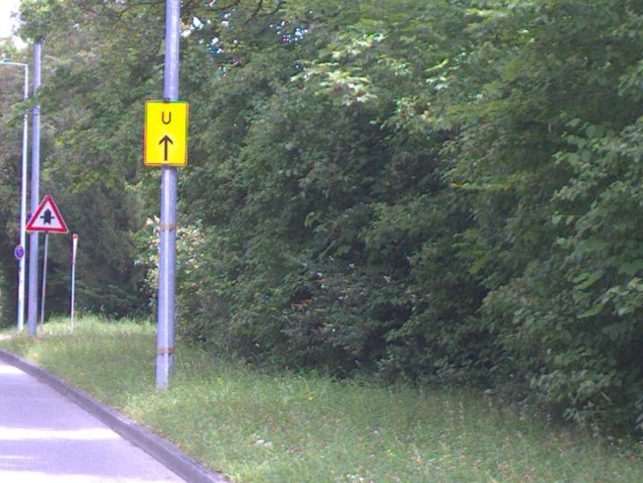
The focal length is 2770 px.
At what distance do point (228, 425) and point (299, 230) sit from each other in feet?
21.5

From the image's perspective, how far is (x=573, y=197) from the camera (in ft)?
62.9

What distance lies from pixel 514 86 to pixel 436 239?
660 cm

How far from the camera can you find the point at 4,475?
19.7 meters

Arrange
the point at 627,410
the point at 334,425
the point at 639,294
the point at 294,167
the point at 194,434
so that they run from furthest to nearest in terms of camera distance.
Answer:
1. the point at 294,167
2. the point at 194,434
3. the point at 334,425
4. the point at 627,410
5. the point at 639,294

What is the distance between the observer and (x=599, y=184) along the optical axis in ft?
56.4

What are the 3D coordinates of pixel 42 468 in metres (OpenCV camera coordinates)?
(-2.07, 1.68, 20.46)

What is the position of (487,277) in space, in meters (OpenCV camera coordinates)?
(1.49, 0.32, 24.94)

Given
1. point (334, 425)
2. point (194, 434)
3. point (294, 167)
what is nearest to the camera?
point (334, 425)

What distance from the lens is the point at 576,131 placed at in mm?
18615

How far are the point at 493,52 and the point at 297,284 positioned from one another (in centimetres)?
739

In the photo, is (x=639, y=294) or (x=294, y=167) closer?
(x=639, y=294)

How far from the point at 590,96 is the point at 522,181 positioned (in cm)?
179

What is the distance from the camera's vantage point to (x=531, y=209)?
71.0 feet

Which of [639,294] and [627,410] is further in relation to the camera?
[627,410]

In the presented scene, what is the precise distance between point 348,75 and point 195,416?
3785 millimetres

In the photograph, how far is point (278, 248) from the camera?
2766 cm

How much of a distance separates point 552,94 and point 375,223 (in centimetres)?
748

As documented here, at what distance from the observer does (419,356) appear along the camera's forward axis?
26471mm

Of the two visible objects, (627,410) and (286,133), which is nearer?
(627,410)

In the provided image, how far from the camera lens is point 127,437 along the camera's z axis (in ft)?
78.7

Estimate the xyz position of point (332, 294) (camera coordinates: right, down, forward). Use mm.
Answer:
(111, 511, 27318)

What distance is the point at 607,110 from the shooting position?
58.9 feet
